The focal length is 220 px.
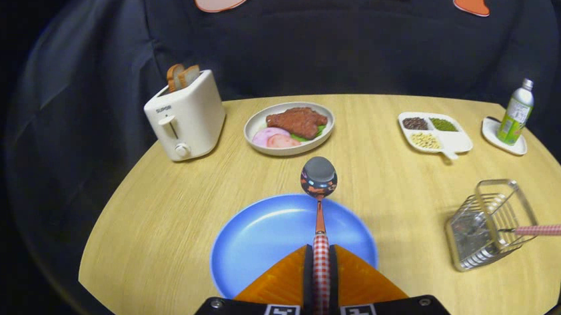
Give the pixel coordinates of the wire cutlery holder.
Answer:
(486, 224)

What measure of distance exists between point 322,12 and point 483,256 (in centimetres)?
74.3

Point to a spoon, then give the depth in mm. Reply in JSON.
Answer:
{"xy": [319, 177], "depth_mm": 208}

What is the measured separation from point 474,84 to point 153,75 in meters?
1.244

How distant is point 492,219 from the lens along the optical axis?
4.84 inches

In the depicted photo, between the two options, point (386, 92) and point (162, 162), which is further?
point (386, 92)

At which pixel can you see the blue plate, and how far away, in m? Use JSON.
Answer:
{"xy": [262, 238], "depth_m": 0.273}

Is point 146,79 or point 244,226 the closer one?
point 244,226

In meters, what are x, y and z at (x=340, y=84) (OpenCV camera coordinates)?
(0.192, -0.283, 0.672)

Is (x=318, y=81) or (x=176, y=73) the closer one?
(x=176, y=73)

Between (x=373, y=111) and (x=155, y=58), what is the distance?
877 millimetres

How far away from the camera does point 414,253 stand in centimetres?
21.0

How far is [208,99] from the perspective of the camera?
0.458m

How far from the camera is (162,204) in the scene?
0.367m

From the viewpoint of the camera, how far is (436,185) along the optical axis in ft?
0.930

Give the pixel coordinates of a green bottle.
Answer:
[517,110]

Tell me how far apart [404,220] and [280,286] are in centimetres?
23.7

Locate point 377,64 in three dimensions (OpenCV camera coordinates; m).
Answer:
(0.291, -0.343, 0.581)

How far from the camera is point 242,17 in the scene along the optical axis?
1.900ft

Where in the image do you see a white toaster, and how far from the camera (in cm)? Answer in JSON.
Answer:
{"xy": [186, 114], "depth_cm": 38.7}

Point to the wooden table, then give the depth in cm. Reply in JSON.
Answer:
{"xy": [170, 211], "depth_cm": 35.0}

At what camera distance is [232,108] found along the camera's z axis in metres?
0.649

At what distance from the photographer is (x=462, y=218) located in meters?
0.185
